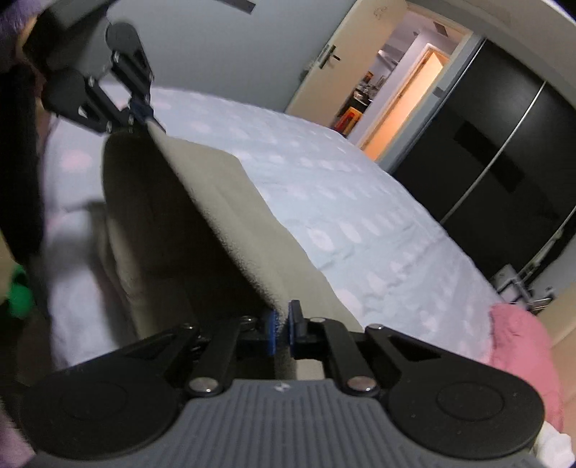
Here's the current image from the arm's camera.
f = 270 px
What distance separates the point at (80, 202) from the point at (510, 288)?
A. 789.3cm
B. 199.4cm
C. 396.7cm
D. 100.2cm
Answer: B.
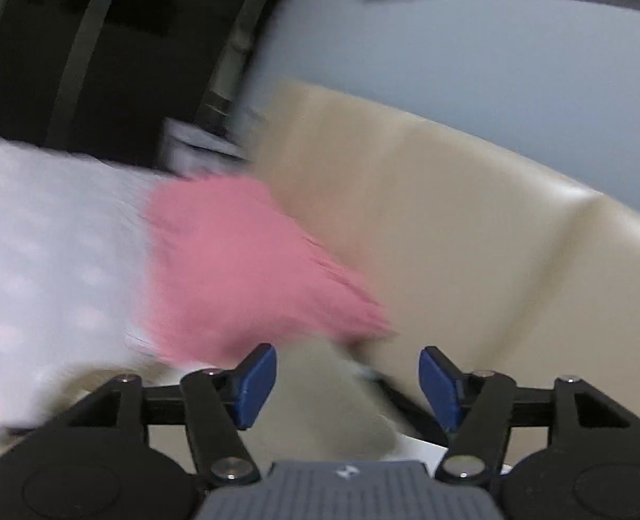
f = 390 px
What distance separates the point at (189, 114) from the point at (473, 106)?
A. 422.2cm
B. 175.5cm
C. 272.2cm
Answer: B.
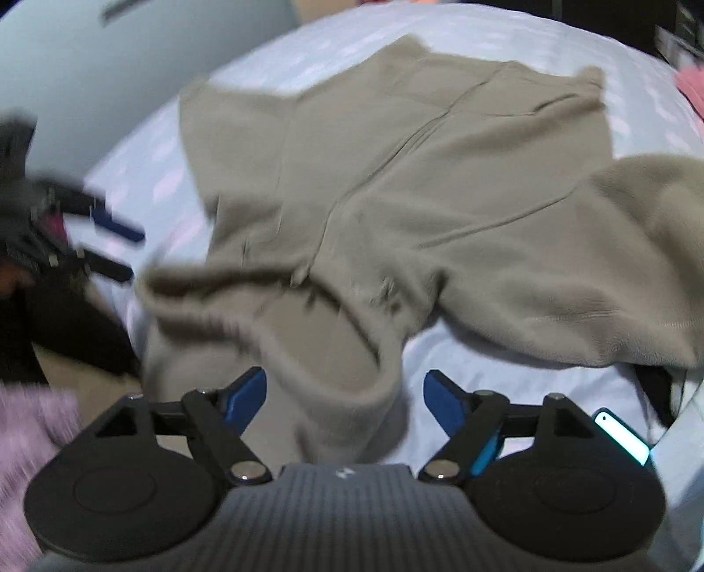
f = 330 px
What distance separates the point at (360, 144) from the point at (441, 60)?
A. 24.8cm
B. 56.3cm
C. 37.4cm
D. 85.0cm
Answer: C.
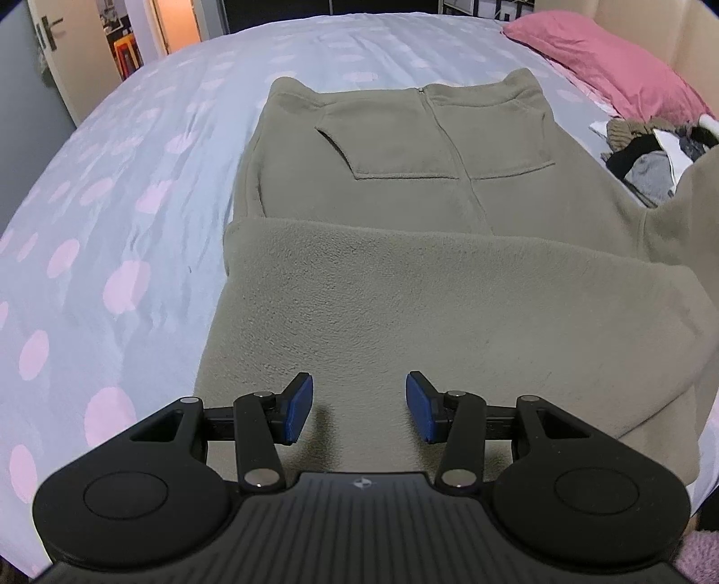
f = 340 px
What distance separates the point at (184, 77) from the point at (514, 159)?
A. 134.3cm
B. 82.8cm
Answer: B.
